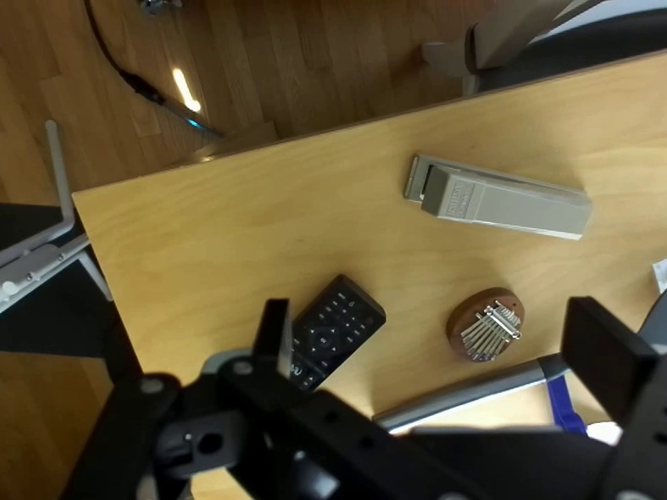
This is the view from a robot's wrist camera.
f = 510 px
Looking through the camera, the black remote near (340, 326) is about 421 millimeters away.
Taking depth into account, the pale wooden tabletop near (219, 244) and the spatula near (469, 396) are 258 millimeters apart.
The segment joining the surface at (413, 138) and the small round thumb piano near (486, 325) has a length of 166 millimeters.
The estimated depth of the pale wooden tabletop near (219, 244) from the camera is 428 millimeters.
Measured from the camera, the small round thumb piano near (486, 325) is 426 millimeters away.
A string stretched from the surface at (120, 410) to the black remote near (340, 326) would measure 326 millimeters.
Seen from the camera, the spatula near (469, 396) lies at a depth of 455 millimeters.
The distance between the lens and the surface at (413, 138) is 398 millimeters.
